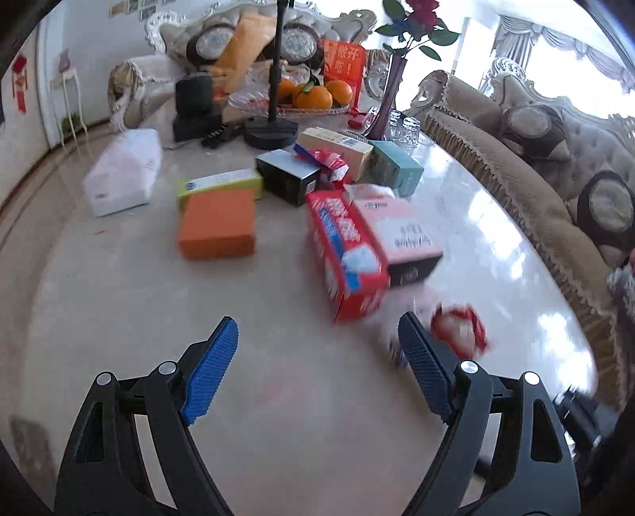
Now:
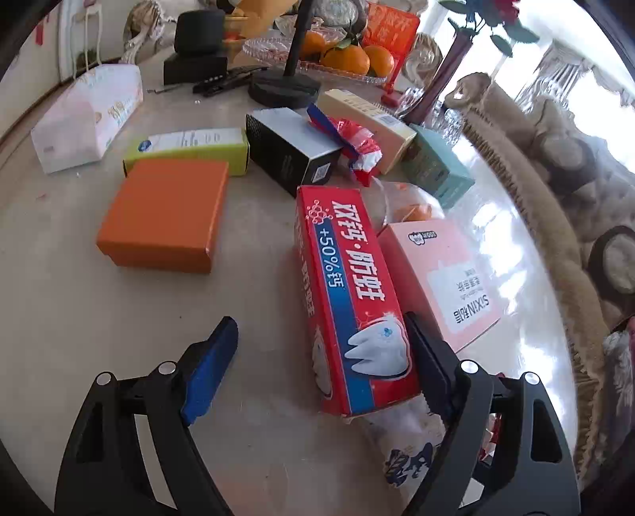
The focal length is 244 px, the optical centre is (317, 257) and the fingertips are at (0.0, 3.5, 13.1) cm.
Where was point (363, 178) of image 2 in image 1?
[339, 185]
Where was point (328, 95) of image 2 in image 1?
[305, 134]
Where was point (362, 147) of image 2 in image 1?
[333, 165]
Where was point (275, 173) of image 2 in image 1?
[282, 193]
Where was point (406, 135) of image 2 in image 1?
[364, 150]
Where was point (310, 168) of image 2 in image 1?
[303, 185]
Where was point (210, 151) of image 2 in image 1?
[239, 184]
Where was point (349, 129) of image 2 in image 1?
[323, 155]
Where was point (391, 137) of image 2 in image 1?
[354, 154]
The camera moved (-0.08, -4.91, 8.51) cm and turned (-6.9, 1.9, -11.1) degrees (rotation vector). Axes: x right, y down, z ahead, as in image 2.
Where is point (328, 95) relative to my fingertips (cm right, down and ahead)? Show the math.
In image 1: (305, 134)
Lens distortion: too large to triangulate
Estimated depth ≈ 19.9 cm
Right of the camera ≈ 1.1 cm
Down from the camera ≈ -15.7 cm
Offset = (right, down, depth) − fingertips = (1.1, -15.7, 19.9) − (0.0, 3.5, 13.1) = (1.1, -19.2, 6.8) cm
Between the fingers? no
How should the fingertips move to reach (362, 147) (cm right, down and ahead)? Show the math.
In image 1: (333, 165)
Lens distortion: too large to triangulate
Estimated depth ≈ 16.3 cm
Right of the camera ≈ 3.3 cm
Down from the camera ≈ -8.0 cm
Offset = (right, down, depth) − fingertips = (3.3, -8.0, 16.3) − (0.0, 3.5, 13.1) = (3.3, -11.5, 3.2) cm
Between the fingers? no
